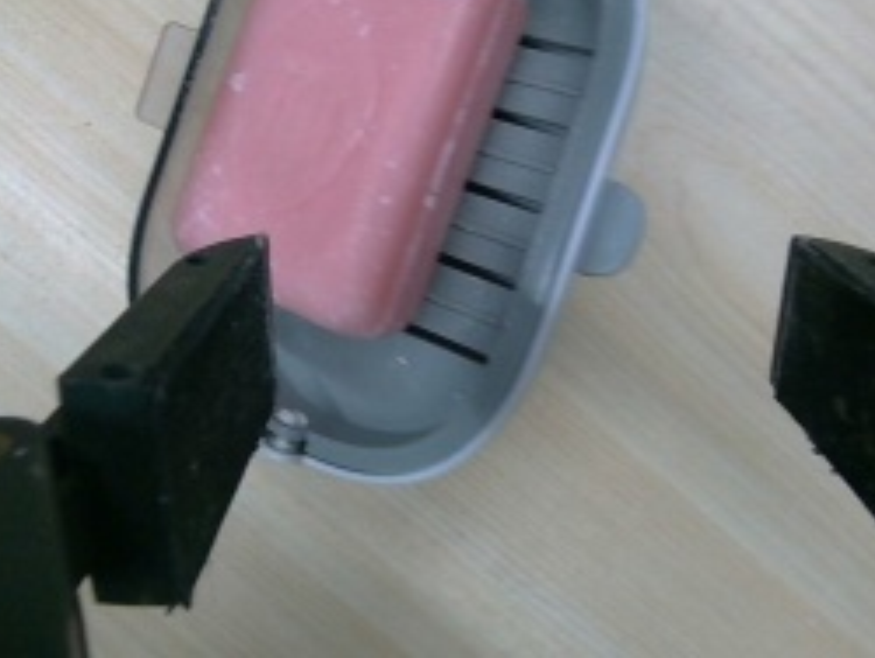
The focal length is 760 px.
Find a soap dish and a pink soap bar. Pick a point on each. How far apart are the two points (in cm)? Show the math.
Soap dish: at (397, 400), depth ≈ 17.1 cm
Pink soap bar: at (383, 29), depth ≈ 15.8 cm
Gap across the image ≈ 8.0 cm
Depth gap = 17.1 - 15.8 = 1.3 cm
Total distance = √(gap across the image² + depth gap²) = √(8.0² + 1.3²) = 8.1 cm
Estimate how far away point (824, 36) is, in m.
0.21
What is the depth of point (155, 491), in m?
0.07
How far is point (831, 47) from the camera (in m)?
0.21
